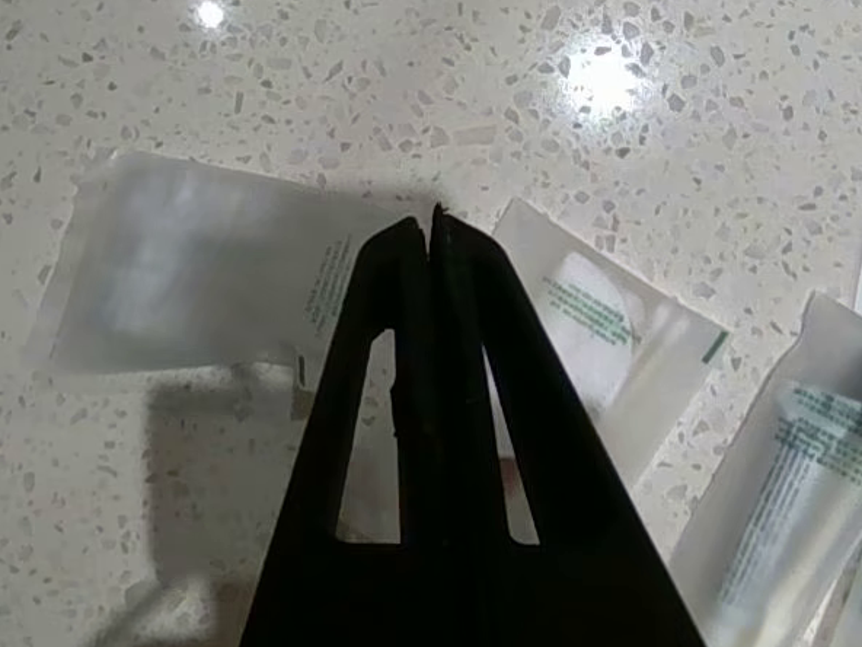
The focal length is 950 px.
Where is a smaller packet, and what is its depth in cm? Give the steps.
Location: (837, 413)
Edges: (719, 467), (858, 545)
Size in the image = √((858 - 719)² + (545 - 467)²) = 159 px
Real size ≈ 3.9 cm
Distance = focal length × real size / size in the image = 950 × 3.9 / 159 = 23.3 cm
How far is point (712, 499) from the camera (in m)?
0.244
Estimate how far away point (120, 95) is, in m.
0.269
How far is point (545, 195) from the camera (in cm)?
25.6
